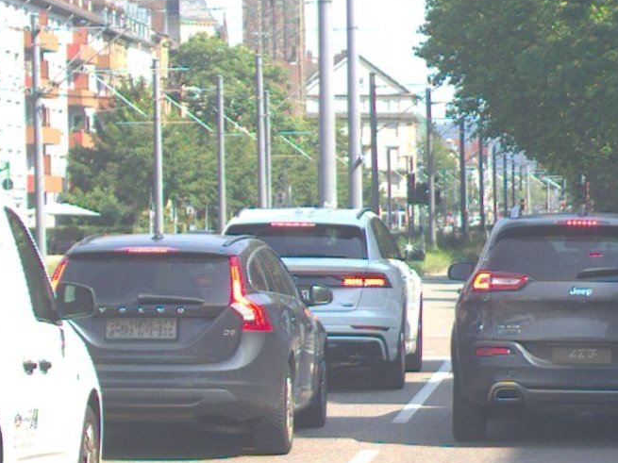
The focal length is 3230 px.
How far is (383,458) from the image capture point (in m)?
21.1

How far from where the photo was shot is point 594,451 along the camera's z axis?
22.0 metres

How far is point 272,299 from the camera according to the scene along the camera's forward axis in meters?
21.2

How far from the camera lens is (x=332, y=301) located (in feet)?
77.6

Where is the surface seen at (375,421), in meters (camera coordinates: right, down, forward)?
(0.52, 1.46, 25.19)

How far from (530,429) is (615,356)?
2.54 ft

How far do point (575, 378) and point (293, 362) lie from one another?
219 centimetres

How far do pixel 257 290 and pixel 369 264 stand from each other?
789cm

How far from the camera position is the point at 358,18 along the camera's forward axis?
201 feet

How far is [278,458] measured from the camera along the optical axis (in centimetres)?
2137

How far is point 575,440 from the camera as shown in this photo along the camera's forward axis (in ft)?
75.0

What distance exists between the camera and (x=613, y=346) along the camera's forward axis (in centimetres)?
2224

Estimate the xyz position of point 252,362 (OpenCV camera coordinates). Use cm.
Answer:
(-37, 85, 2109)

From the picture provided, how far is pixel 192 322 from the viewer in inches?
824

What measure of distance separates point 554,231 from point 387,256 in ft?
21.6

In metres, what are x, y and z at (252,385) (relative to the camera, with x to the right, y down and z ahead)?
(-0.36, 0.99, 21.04)
